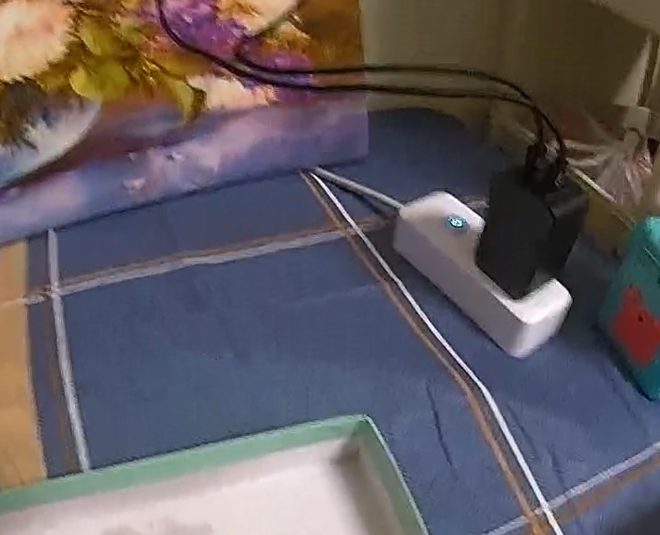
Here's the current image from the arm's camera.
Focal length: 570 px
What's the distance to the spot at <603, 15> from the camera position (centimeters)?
54.9 centimeters from the camera.
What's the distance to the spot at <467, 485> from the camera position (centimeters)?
24.3 centimeters from the camera.
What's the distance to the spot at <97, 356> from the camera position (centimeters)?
27.8 centimeters from the camera.
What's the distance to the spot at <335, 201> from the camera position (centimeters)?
40.8 centimeters from the camera.
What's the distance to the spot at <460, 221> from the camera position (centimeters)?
35.0 centimeters from the camera.
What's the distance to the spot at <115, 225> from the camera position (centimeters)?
37.4 centimeters from the camera.
